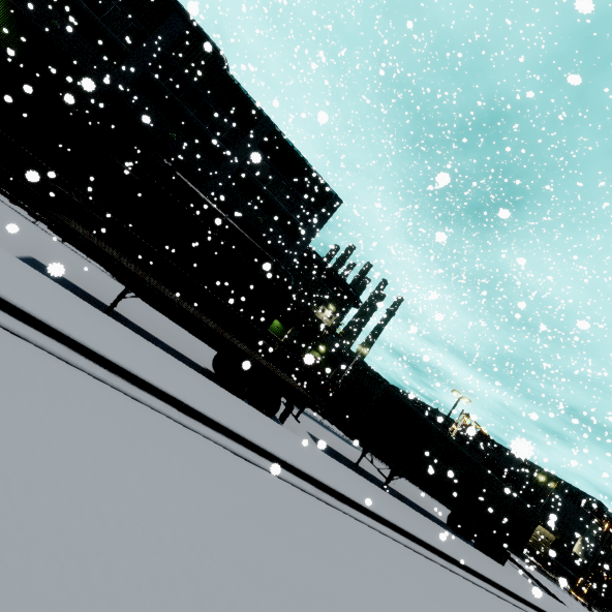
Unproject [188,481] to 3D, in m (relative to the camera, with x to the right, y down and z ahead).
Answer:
(-1.67, 2.50, 4.77)

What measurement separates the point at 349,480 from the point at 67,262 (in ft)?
40.7

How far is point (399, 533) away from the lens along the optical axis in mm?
9600

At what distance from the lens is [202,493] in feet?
15.4

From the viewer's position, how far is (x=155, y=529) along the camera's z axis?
11.5 ft

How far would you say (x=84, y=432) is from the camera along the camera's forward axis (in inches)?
163

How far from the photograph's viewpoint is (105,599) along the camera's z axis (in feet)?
8.41

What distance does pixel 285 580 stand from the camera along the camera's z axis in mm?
4232

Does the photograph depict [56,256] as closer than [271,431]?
No

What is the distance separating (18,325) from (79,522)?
375cm

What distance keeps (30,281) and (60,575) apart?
245 inches

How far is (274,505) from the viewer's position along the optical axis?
5951mm

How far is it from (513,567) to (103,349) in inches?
1279

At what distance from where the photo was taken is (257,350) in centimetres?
2255

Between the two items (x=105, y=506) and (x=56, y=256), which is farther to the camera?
(x=56, y=256)

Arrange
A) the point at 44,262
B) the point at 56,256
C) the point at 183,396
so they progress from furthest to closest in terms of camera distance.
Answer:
1. the point at 56,256
2. the point at 44,262
3. the point at 183,396

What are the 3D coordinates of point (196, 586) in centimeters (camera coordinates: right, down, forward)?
(-105, 271, 322)

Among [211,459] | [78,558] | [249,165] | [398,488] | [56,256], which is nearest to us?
[78,558]

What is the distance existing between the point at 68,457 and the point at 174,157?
24014 mm

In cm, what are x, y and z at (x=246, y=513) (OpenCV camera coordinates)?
(-90, 315, 505)

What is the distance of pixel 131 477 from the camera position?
4009 millimetres

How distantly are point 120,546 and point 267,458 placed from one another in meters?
4.73

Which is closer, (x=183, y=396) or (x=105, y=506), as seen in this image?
(x=105, y=506)
